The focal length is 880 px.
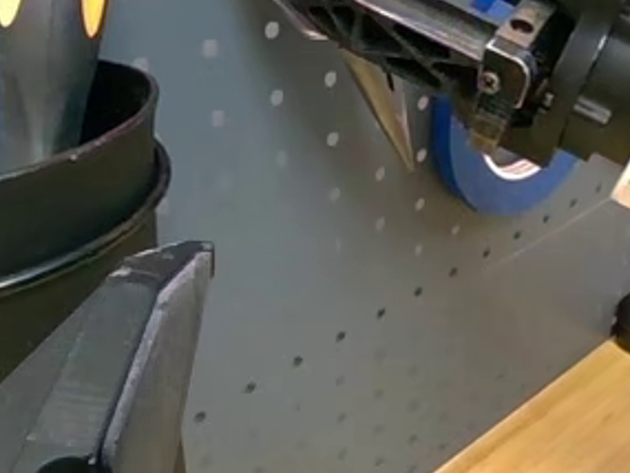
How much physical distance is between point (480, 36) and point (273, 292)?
5.38 inches

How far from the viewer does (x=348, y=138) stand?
1.083 feet

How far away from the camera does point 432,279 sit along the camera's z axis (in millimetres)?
387

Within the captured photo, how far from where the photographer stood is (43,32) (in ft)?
0.662

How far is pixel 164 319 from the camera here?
104 mm

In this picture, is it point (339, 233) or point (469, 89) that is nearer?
point (469, 89)

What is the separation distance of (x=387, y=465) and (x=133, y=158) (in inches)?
10.32

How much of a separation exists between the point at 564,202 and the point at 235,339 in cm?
19.8

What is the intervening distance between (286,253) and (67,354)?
0.236 m

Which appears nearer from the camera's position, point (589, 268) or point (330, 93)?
point (330, 93)

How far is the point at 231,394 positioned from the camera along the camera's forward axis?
33.6 cm

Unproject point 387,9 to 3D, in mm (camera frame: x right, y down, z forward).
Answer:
(20, -62, 239)

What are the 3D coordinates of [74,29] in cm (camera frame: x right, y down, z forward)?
(-5.4, -4.6, 20.4)

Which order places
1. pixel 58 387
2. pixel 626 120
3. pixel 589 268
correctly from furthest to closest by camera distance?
pixel 589 268 → pixel 626 120 → pixel 58 387

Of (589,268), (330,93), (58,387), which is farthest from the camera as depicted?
(589,268)

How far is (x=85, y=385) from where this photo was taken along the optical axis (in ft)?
0.296

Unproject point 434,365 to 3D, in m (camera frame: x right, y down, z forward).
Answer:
(0.056, 0.061, 0.408)

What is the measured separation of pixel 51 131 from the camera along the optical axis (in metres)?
0.207

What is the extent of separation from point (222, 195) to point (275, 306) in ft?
0.176

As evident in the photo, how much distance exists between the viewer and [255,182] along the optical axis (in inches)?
12.24

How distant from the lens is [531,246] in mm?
428

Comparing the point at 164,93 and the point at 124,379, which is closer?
the point at 124,379
